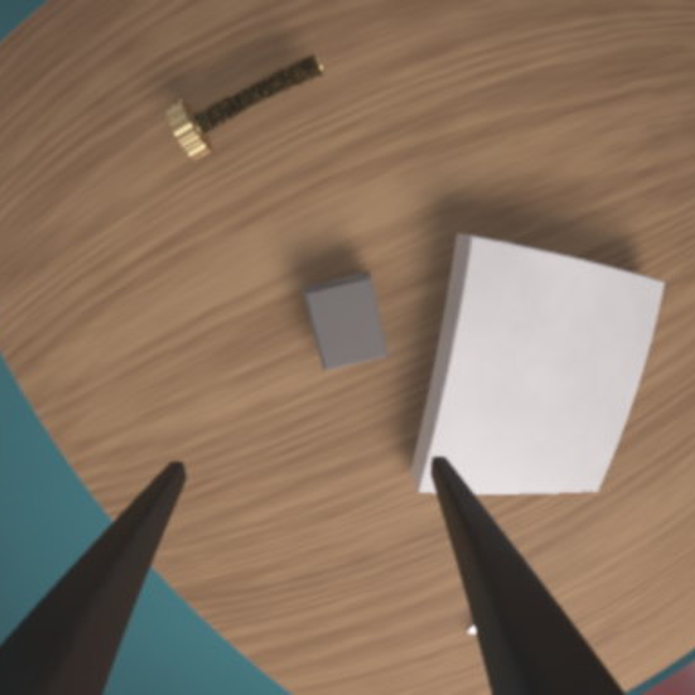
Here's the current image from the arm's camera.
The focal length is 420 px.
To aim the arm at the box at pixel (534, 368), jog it 0.107 m right and 0.001 m up.
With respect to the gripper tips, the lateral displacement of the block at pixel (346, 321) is 0.014 m right.
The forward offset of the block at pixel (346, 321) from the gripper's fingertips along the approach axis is 0.083 m.
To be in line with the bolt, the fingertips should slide 0.037 m left.
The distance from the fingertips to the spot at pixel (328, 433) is 0.107 m.
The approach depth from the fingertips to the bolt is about 0.082 m.
